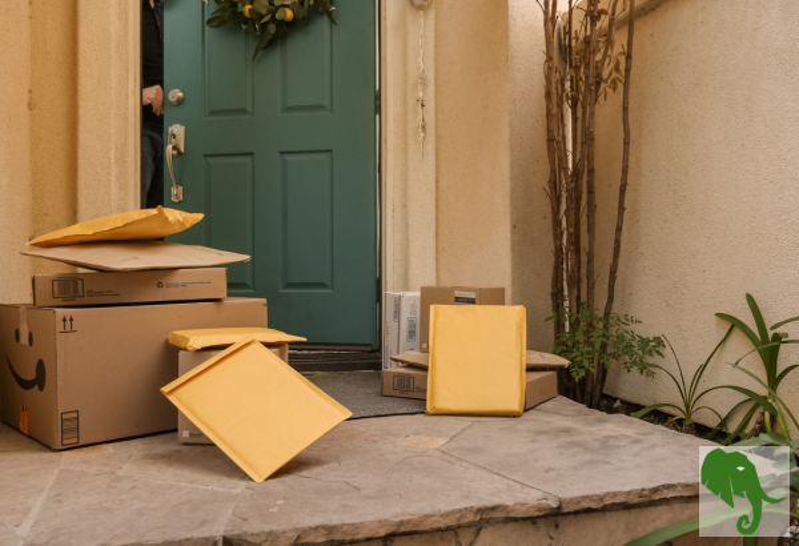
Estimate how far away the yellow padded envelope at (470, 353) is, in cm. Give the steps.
Edges: (475, 304), (475, 415)
Actual size ≈ 32.9 cm
Size in pixels = 415 − 304 = 111 px
Focal length ≈ 580 px
Depth = focal length × actual size ÷ size in pixels = 580 × 32.9 ÷ 111 = 171.9 cm
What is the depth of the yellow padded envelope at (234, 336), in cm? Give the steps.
Edges: (174, 345), (303, 337)
Actual size ≈ 32.2 cm
Size in pixels = √((303 − 174)² + (345 − 337)²) = 129 px
Depth = focal length × actual size ÷ size in pixels = 580 × 32.2 ÷ 129 = 144.8 cm
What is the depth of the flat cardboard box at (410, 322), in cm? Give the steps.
Edges: (410, 291), (408, 350)
Actual size ≈ 22.7 cm
Size in pixels = √((410 − 408)² + (350 − 291)²) = 59 px
Depth = focal length × actual size ÷ size in pixels = 580 × 22.7 ÷ 59 = 223.2 cm
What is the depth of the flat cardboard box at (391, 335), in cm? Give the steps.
Edges: (392, 291), (389, 367)
Actual size ≈ 29.7 cm
Size in pixels = √((392 − 389)² + (367 − 291)²) = 76 px
Depth = focal length × actual size ÷ size in pixels = 580 × 29.7 ÷ 76 = 226.7 cm
